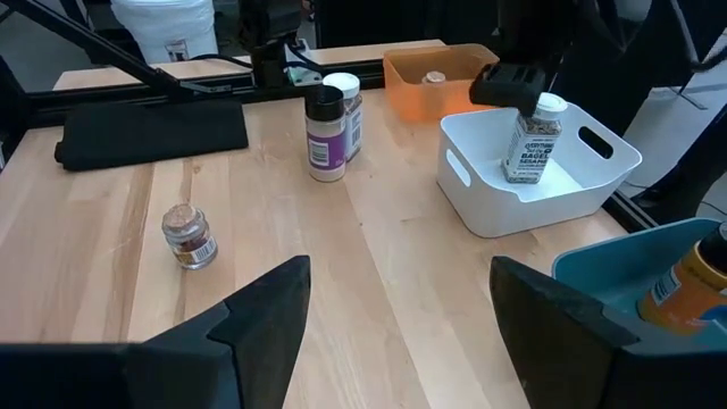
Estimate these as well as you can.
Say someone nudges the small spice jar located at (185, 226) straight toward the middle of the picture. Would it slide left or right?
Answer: right
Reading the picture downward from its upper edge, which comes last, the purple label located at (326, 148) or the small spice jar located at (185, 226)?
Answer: the small spice jar
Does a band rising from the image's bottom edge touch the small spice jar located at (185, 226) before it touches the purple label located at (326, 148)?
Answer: yes
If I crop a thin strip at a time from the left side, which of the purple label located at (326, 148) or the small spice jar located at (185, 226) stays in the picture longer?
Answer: the purple label
